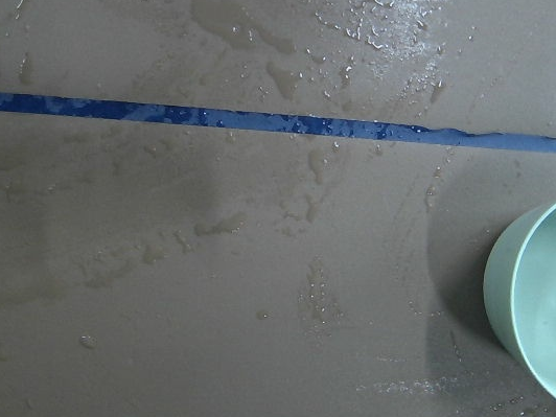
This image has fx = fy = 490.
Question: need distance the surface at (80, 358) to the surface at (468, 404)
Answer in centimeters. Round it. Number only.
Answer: 22

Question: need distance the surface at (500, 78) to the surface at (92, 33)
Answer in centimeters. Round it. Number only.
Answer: 23

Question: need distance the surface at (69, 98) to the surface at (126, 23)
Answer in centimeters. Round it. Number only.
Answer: 5

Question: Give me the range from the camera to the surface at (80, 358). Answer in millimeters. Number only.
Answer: 254

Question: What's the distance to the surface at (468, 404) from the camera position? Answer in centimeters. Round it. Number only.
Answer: 29

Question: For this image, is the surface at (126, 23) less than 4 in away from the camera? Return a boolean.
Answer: false

